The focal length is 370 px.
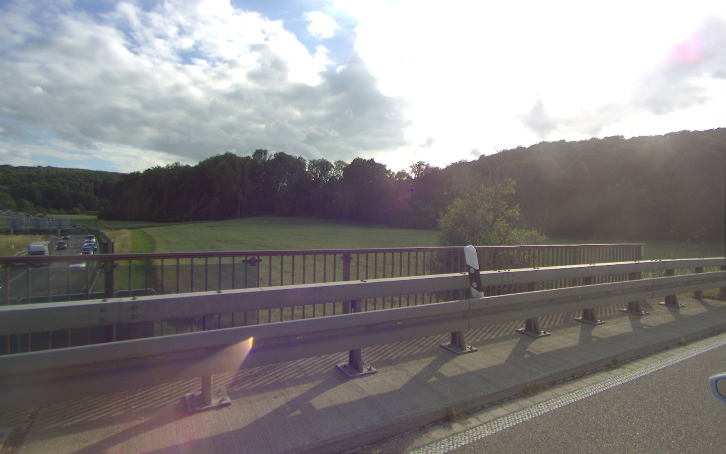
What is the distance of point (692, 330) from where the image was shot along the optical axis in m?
5.27

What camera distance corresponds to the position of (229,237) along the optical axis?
78.4 metres

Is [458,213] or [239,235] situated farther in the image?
[239,235]

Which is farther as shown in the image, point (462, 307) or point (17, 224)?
point (17, 224)

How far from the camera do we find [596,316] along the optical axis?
5.45 metres

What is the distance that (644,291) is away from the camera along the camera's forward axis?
6.56 metres

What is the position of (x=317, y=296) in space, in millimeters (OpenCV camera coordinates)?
(-3788, 5034, 29352)

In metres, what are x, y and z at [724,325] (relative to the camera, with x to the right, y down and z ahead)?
(5.32, 1.37, 5.52)

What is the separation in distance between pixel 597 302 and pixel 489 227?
9.59 m

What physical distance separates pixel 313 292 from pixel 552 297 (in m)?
26.0

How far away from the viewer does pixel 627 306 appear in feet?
20.2

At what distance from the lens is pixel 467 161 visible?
16.5 metres

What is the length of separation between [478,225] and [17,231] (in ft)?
156

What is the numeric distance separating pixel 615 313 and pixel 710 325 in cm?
135

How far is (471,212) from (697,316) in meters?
10.6

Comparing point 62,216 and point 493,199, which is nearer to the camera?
point 493,199

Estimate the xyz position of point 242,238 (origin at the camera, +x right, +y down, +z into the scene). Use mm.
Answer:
(-24804, 1670, 74950)

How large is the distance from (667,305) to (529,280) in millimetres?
3294

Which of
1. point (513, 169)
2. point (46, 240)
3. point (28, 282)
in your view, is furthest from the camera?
point (46, 240)

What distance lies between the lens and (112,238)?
4355cm

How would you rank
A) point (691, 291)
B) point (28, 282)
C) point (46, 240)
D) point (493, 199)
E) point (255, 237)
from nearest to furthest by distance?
point (28, 282)
point (691, 291)
point (493, 199)
point (46, 240)
point (255, 237)

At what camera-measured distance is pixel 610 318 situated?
5409 millimetres

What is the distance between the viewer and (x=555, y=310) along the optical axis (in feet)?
19.0
